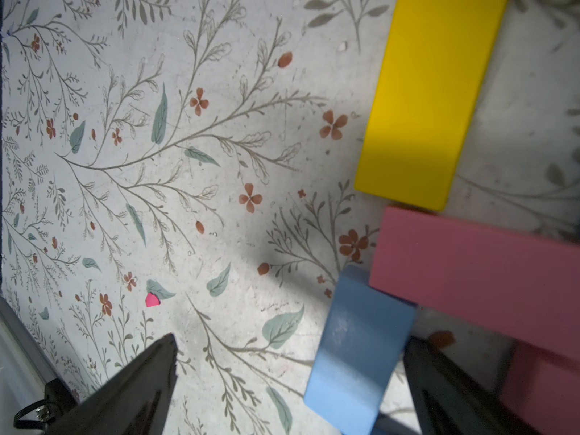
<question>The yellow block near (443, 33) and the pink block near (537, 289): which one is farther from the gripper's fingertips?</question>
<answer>The yellow block</answer>
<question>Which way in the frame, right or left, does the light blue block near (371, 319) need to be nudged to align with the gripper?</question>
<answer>Left</answer>
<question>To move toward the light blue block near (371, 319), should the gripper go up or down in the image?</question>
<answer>Up</answer>
